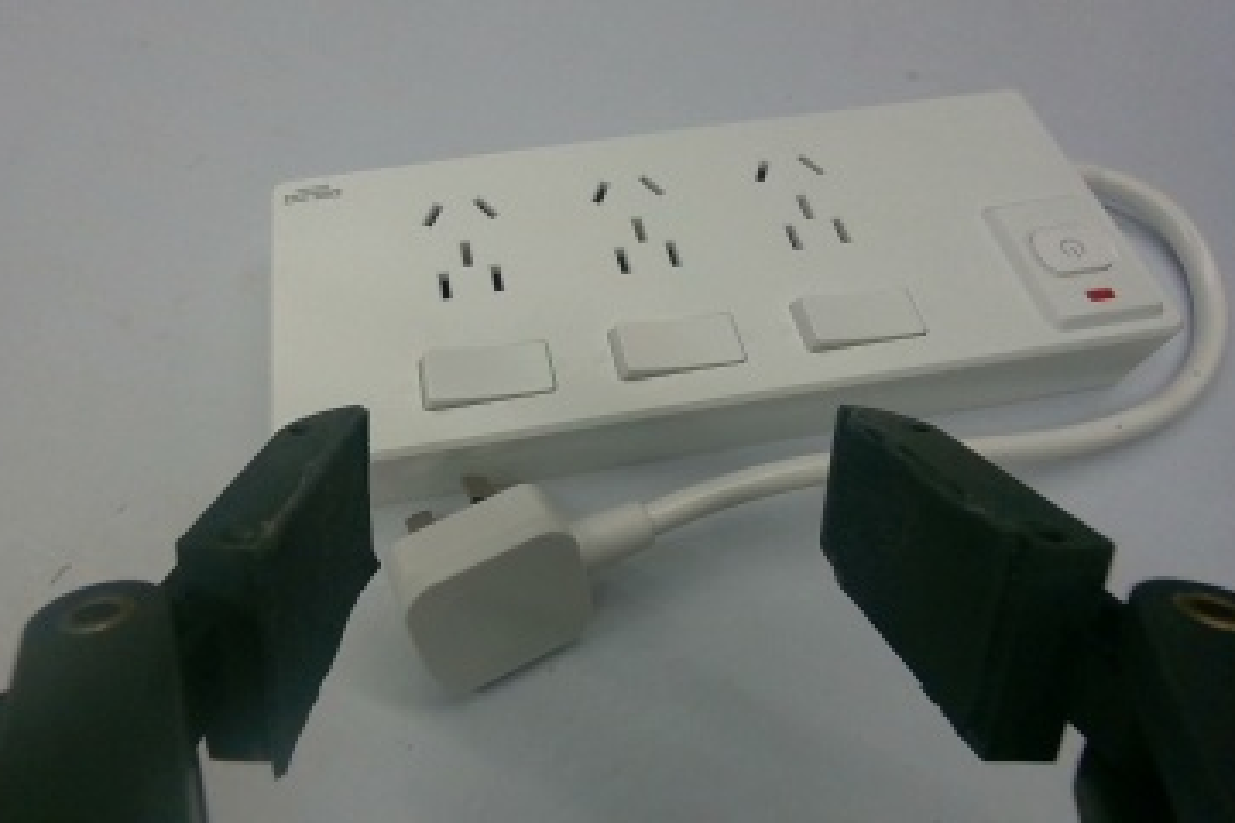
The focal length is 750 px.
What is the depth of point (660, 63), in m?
0.26
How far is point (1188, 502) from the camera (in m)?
0.18
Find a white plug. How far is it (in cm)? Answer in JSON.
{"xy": [492, 581], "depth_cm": 13.8}
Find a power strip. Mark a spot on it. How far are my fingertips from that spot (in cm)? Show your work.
Where the fingertips would meet: at (589, 454), depth ≈ 11.2 cm
Power strip: at (698, 272), depth ≈ 18.0 cm
Ahead = object depth - fingertip depth = 18.0 - 11.2 = 6.8 cm
Right of the fingertips ≈ 3.2 cm
Down from the fingertips ≈ -4.0 cm
Straight-line distance = sqrt(ahead^2 + right^2 + down^2) = sqrt(6.8^2 + 3.2^2 + (-4.0)^2) = 8.5 cm
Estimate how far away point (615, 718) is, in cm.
15.6
